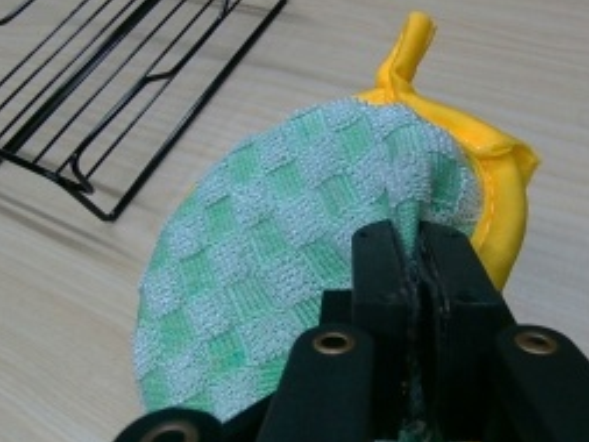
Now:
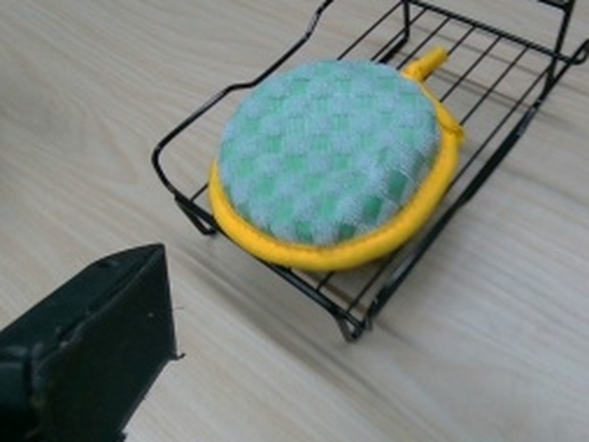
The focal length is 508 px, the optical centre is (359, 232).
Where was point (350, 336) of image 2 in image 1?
[106, 216]
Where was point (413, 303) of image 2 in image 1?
[164, 182]
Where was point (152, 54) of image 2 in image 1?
out of view
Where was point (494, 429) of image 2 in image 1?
hidden
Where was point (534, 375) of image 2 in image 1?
hidden
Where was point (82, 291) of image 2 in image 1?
on the gripper
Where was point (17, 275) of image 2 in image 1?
out of view
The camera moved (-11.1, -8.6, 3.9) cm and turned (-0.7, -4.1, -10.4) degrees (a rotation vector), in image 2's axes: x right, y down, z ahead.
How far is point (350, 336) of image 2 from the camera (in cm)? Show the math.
Match in image 1: (106, 216)
Lens distortion: small
With the camera's turn undone = (106, 216) rotated by (0.7, 4.1, 10.4) degrees = (157, 170)
Disparity in x = 157 − 350 = -193 px
Pixels from centre = 157 − 359 = -202 px
Depth = (focal length × move right − pixels from centre × move ahead) ÷ disparity = (508 × (-11.1) − (-202) × 3.9) ÷ (-193) = (-5638.8 − (-787.8)) ÷ (-193) = -4851 ÷ (-193) = 25.1 cm
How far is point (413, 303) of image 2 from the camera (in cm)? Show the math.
Match in image 1: (164, 182)
Lens distortion: small
With the camera's turn undone = (164, 182) rotated by (0.7, 4.1, 10.4) degrees = (217, 147)
Disparity in x = 217 − 413 = -196 px
Pixels from centre = 217 − 359 = -142 px
Depth = (focal length × move right − pixels from centre × move ahead) ÷ disparity = (508 × (-11.1) − (-142) × 3.9) ÷ (-196) = (-5638.8 − (-553.8)) ÷ (-196) = -5085 ÷ (-196) = 25.9 cm
